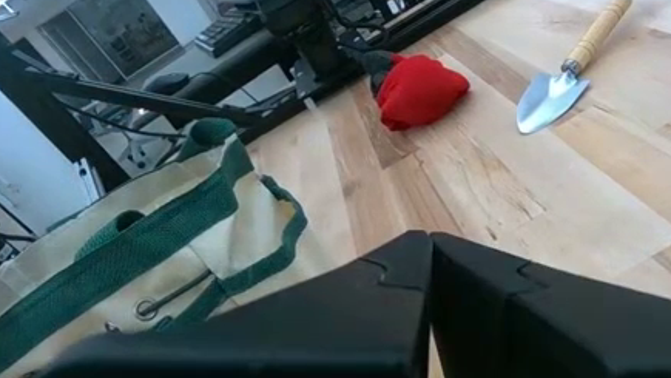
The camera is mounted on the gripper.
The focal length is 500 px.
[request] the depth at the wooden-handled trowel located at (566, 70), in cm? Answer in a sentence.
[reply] I'd estimate 40.5 cm.
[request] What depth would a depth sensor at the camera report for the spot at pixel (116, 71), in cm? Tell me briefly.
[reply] Roughly 495.9 cm.
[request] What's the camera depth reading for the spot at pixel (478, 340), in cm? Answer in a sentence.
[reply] Its depth is about 7.6 cm.
